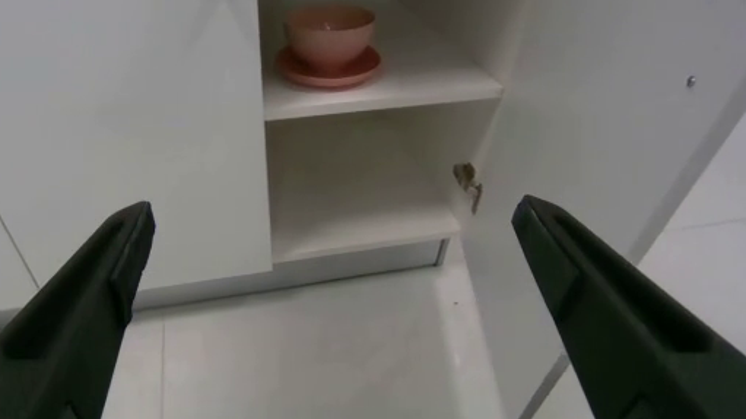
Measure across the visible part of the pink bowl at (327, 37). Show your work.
True size ≈ 12.2 cm
Opposite edges: (288, 37), (371, 37)
Size in pixels = 371 - 288 = 83 px
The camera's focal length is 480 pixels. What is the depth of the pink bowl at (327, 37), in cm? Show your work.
Depth = focal length × true size / size in pixels = 480 × 12.2 / 83 = 70.6 cm
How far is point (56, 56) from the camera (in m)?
0.543
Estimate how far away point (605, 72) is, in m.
0.558
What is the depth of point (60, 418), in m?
0.080
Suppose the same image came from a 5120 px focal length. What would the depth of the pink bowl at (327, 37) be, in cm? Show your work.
Depth = focal length × true size / size in pixels = 5120 × 12.2 / 83 = 752.6 cm
